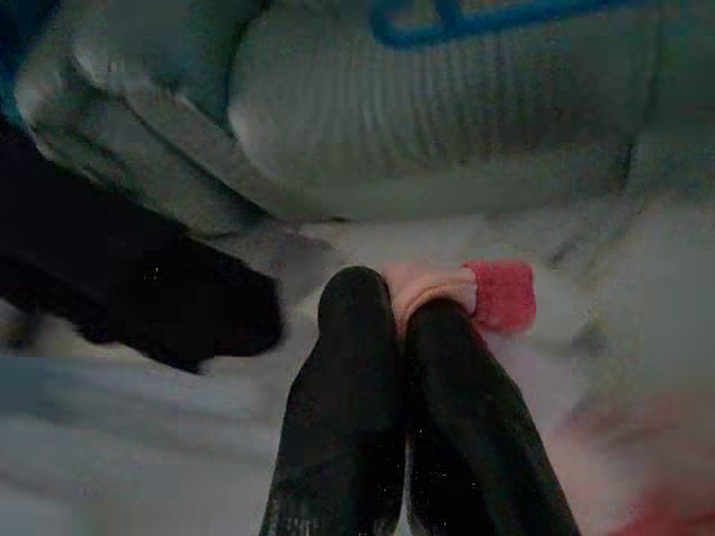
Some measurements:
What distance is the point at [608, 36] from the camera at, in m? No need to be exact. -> 0.43 m
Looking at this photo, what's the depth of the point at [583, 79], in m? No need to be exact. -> 0.46 m
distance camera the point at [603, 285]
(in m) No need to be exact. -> 0.75 m
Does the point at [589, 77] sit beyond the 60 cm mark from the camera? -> No
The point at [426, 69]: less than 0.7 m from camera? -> Yes
